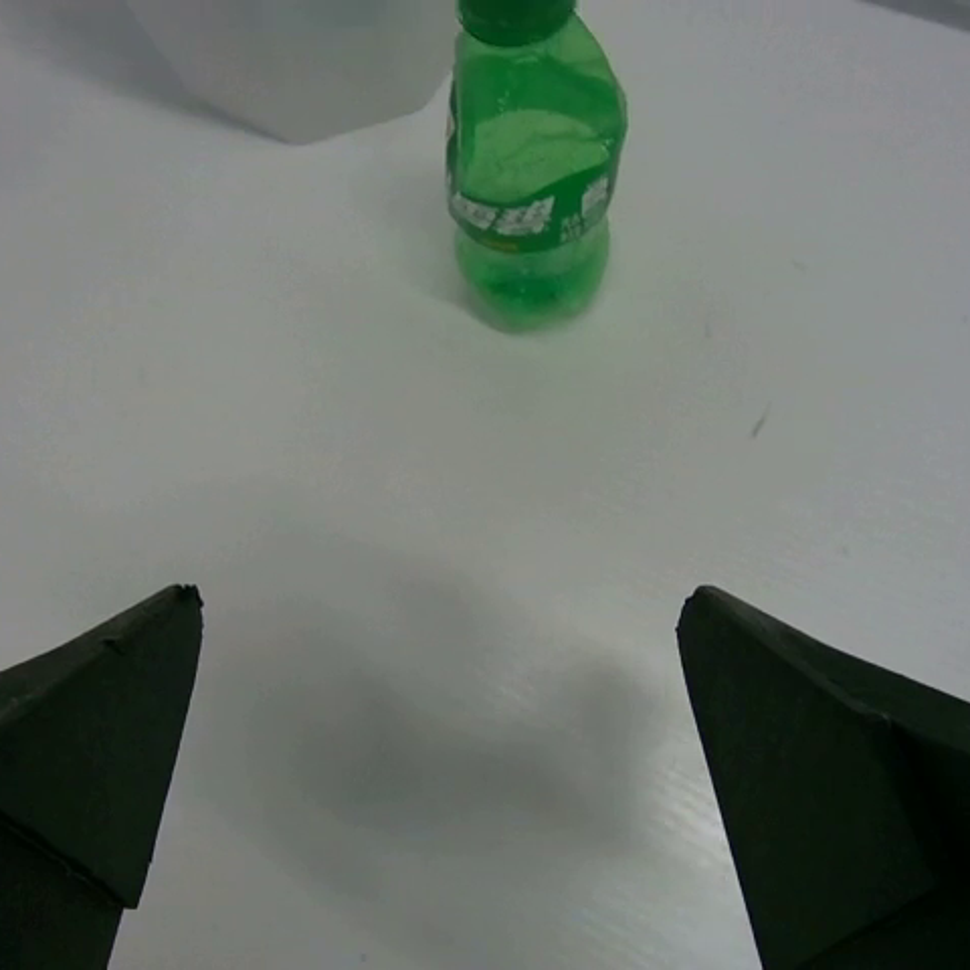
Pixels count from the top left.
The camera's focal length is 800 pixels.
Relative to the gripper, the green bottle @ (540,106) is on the right.
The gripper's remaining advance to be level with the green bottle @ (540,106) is 150 mm.
